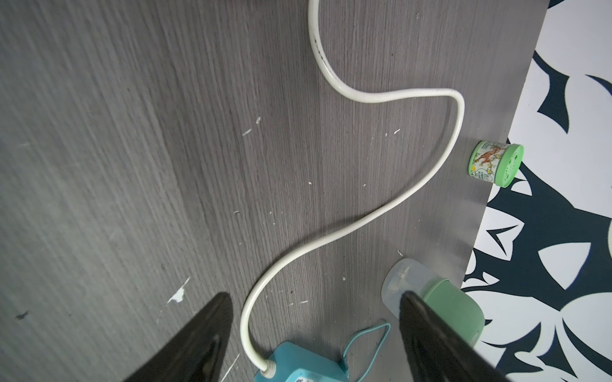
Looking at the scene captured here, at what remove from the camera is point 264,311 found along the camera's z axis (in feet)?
0.671

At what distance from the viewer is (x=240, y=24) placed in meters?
0.124

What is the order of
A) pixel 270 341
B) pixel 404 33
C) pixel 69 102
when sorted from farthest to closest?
1. pixel 270 341
2. pixel 404 33
3. pixel 69 102

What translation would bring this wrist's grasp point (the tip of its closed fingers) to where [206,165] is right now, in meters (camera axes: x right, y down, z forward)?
(-0.067, -0.061, 0.042)

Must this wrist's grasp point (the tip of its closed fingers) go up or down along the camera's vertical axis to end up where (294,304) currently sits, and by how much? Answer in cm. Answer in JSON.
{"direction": "down", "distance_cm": 6.9}

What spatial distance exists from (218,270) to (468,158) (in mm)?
410

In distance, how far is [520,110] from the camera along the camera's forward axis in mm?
435

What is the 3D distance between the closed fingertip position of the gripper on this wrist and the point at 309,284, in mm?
144

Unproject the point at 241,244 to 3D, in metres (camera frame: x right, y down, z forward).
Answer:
(-0.055, 0.045, 0.169)

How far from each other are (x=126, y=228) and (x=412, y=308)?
152mm

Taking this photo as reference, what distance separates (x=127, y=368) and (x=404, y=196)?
29.1 cm

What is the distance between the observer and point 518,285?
0.532m

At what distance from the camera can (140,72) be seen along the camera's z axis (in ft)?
0.351

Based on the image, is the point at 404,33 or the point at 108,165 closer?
the point at 108,165

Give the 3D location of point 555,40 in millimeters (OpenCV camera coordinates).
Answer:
(429, -235, 373)

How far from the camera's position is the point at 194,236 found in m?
0.146

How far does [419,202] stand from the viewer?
12.40 inches

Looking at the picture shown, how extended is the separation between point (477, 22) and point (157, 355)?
392 millimetres

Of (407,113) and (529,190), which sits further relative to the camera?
(529,190)

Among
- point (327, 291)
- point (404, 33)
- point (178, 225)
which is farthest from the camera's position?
point (327, 291)

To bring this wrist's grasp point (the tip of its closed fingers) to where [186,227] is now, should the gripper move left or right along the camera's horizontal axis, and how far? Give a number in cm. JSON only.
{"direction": "left", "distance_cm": 8.3}

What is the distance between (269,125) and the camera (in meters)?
0.153

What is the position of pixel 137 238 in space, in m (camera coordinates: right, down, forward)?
(-0.104, 0.031, 0.128)

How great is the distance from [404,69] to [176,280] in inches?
10.25

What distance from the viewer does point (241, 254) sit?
171 mm

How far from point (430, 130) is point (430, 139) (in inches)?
0.46

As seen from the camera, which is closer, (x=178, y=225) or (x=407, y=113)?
(x=178, y=225)
